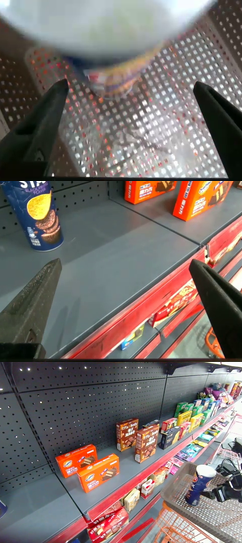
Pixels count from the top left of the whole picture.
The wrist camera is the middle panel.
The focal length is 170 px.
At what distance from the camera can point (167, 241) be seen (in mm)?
339

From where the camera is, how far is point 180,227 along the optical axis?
374mm

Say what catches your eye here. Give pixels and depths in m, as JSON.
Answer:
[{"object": "blue chip can", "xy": [34, 213], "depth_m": 0.261}, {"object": "grey shelf", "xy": [117, 246], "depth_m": 0.325}]

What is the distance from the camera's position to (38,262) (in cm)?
28.9

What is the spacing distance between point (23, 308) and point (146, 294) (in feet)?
0.633

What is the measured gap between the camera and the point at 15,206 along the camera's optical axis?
0.257m

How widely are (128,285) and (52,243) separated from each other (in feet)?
0.548

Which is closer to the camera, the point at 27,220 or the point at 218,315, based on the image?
the point at 218,315

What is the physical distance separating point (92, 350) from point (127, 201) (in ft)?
1.307

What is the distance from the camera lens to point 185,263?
0.296 metres

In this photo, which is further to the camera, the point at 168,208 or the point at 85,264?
the point at 168,208

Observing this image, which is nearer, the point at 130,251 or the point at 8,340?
the point at 8,340

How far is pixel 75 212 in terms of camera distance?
409 millimetres

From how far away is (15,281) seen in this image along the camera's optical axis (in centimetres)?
25.6

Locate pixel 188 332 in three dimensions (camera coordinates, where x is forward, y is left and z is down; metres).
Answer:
(1.051, -0.420, 0.380)

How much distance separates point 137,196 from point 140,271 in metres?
0.253

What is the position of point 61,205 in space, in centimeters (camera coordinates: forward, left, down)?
(37.7, 13.8, -15.4)

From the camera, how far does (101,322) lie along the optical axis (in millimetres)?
216
